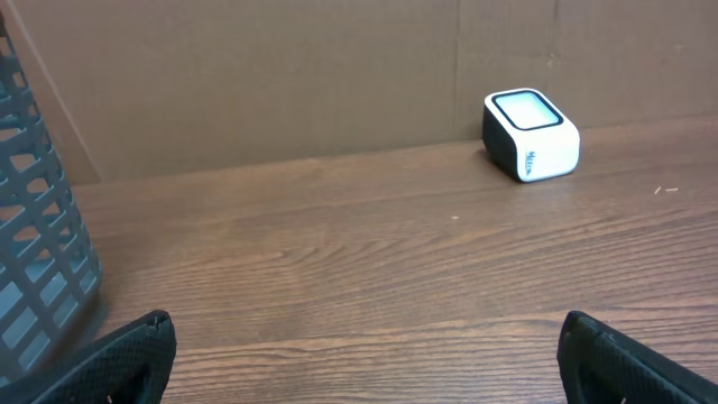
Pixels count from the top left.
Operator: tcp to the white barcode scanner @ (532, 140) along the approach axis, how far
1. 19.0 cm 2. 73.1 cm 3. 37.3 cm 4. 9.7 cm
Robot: 3. 37.3 cm
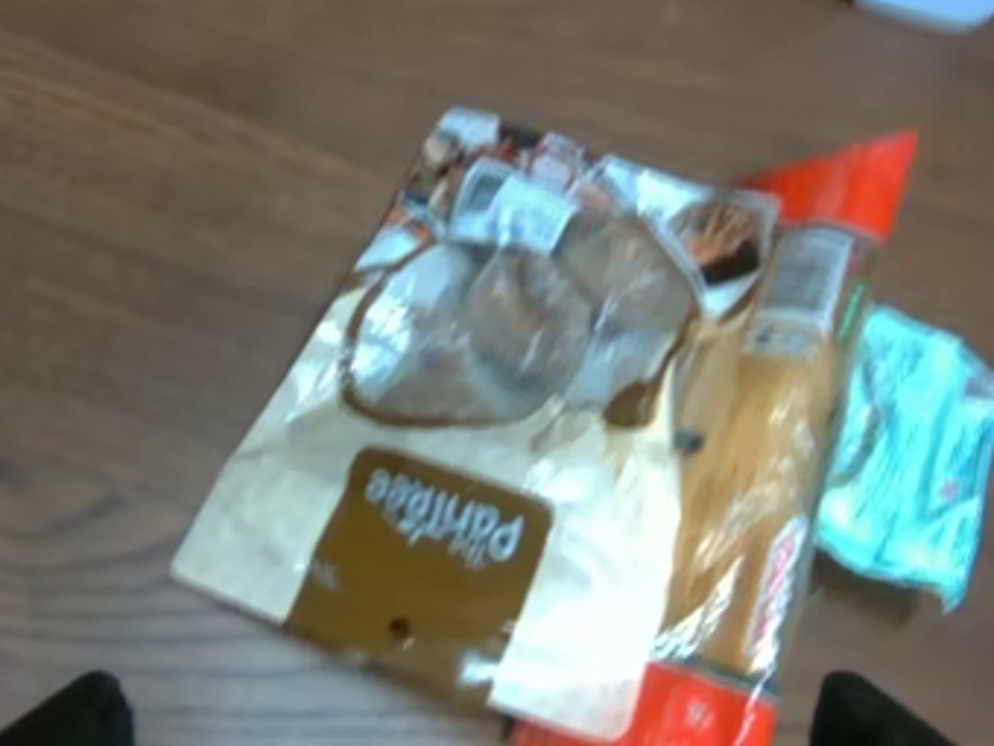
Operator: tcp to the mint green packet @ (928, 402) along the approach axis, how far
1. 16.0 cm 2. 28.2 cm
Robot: 2. 28.2 cm
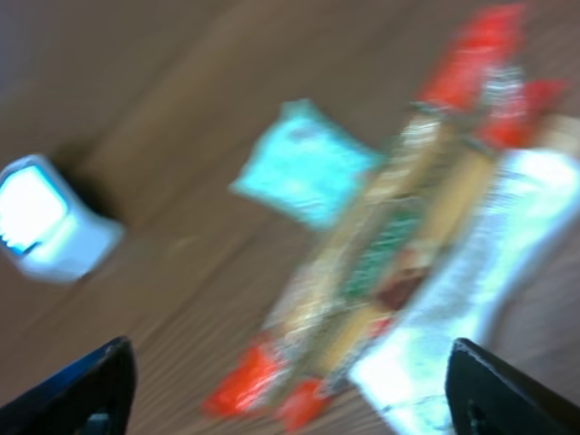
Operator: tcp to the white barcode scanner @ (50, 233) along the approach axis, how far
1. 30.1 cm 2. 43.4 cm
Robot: 1. 30.1 cm
